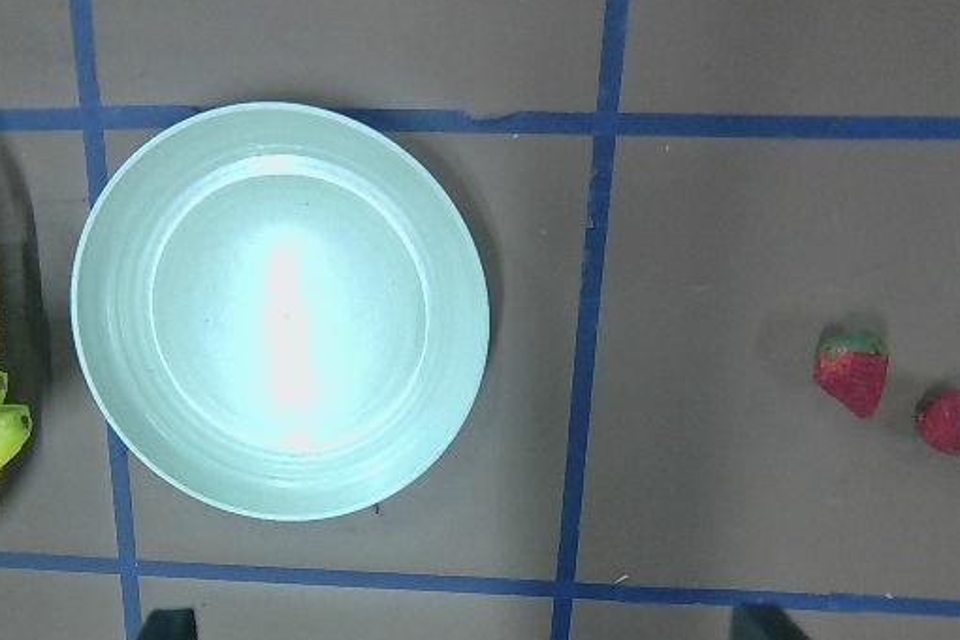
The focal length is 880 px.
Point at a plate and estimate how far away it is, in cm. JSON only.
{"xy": [281, 298], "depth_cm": 42.7}
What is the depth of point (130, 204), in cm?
40.5
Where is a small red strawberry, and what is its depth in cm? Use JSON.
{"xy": [849, 360], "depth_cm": 39.6}
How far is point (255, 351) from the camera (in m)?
0.44
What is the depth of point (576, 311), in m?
0.42
